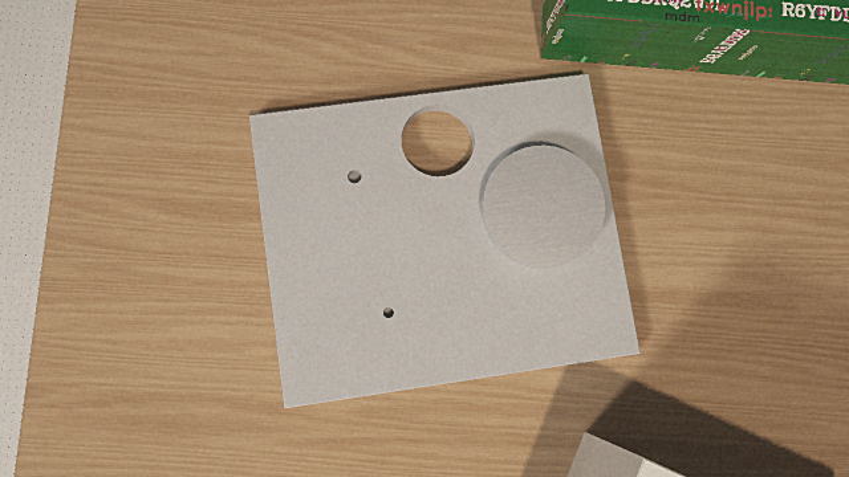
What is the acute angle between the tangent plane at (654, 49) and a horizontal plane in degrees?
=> 90°.
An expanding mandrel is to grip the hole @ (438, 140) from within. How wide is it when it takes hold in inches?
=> 1.2 inches.
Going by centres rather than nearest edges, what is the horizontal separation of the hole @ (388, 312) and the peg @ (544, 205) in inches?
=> 3.0 inches.
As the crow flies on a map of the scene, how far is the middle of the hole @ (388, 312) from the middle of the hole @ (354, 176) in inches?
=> 2.3 inches.
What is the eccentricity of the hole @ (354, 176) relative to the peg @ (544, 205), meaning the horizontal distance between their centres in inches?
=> 3.1 inches.
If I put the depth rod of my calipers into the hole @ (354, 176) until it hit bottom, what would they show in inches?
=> 0.2 inches.
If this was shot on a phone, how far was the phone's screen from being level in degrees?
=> 9°.
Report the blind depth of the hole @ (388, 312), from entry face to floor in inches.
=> 0.2 inches.
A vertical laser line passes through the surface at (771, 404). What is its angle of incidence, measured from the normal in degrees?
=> 0°.
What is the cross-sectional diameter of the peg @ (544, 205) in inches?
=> 2.0 inches.
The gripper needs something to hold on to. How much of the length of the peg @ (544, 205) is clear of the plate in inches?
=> 0.3 inches.
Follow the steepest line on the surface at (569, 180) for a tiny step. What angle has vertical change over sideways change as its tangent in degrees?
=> 0°.
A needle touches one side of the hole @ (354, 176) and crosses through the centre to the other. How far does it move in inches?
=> 0.2 inches.
